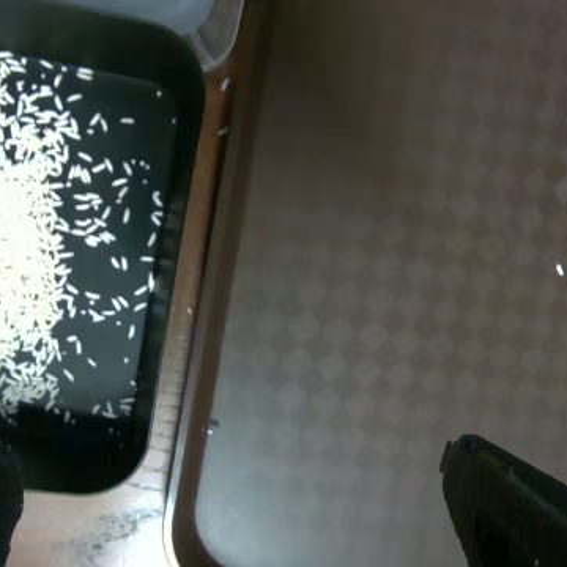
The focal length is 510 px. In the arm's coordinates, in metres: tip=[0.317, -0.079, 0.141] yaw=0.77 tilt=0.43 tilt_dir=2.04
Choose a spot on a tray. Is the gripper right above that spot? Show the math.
Tray: pixel (79, 446)
Spot straight below the gripper: (184, 341)
Offset right in the image ~ -0.048 m
Offset up in the image ~ -0.048 m
Image right, in the arm's axes = (cos(yaw), sin(yaw)) = (cos(0.77), sin(0.77)) = (0.718, 0.696)
Image up, in the arm's axes = (-sin(yaw), cos(yaw)) = (-0.696, 0.718)
Move = offset right * image right + offset up * image up = -0.048 * (0.718, 0.696) + (-0.048) * (-0.696, 0.718) = (-0.001, -0.068) m
Goal = tip + move = (0.317, -0.079) + (-0.001, -0.068) = (0.316, -0.147) m
Length of the move = sqrt((-0.001)**2 + (-0.068)**2) = 0.068 m
Lined up (within 0.02 m)? 0.068 >= 0.02, so no
